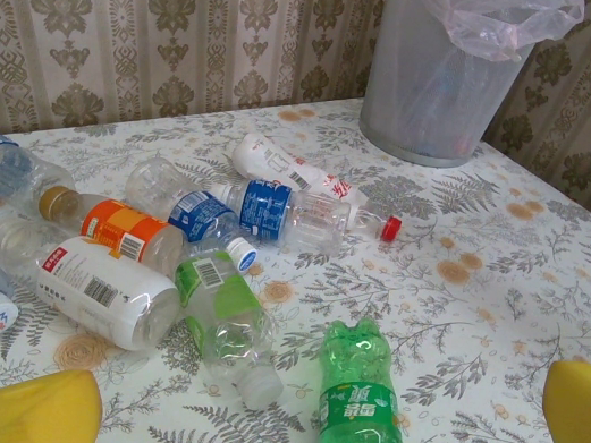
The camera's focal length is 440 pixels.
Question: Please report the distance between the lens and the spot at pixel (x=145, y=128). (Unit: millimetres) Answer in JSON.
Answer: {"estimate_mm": 671}

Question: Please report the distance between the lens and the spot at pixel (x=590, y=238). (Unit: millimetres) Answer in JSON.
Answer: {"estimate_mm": 641}

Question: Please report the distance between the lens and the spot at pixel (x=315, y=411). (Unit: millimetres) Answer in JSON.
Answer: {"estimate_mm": 367}

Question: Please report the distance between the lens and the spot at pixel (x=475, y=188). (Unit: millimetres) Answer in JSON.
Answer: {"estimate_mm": 697}

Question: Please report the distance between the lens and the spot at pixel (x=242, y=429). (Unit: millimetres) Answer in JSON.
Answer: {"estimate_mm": 346}

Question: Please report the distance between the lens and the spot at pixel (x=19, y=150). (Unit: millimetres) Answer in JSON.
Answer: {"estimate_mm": 485}

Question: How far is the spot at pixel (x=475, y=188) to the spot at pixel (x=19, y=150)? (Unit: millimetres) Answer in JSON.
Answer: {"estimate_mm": 625}

